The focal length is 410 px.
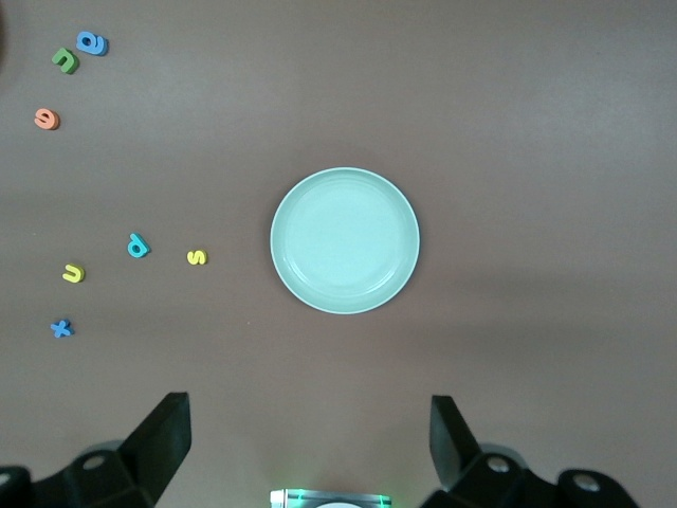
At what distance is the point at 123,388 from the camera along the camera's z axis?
2.050 feet

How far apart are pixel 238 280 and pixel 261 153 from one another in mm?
181

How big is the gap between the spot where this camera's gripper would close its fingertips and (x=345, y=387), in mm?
471

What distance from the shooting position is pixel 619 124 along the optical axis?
20.81 inches

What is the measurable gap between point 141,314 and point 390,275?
1.210 feet

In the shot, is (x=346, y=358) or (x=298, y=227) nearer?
(x=298, y=227)

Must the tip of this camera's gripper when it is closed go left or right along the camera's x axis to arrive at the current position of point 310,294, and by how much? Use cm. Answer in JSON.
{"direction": "left", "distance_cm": 3.2}

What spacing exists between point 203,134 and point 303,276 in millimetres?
232

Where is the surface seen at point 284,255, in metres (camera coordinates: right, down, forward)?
(-0.078, 0.000, 0.560)

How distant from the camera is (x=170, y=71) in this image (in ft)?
1.732

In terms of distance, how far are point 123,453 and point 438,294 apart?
1.663 feet

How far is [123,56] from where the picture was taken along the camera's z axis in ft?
1.725

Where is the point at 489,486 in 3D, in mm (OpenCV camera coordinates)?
(35, 55, 96)

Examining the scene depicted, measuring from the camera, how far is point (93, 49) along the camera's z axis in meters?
0.516

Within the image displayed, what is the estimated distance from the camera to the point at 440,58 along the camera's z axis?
20.37 inches

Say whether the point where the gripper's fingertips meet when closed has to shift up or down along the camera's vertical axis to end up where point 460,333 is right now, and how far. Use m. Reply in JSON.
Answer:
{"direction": "down", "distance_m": 0.053}

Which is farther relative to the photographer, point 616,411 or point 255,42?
point 616,411

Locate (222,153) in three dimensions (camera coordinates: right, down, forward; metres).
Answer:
(-0.159, -0.137, 0.548)

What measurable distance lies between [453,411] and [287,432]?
56.2cm

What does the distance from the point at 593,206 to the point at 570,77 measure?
0.172 meters

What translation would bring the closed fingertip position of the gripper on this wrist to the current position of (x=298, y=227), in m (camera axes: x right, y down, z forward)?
(-0.047, -0.099, 0.393)

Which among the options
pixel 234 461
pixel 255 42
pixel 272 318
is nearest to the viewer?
pixel 255 42

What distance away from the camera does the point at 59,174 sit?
1.834 feet

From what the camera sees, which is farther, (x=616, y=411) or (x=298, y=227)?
(x=616, y=411)

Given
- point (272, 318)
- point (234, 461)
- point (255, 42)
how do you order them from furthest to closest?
point (234, 461), point (272, 318), point (255, 42)

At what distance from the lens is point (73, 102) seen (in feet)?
1.768

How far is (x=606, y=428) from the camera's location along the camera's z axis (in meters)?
0.615
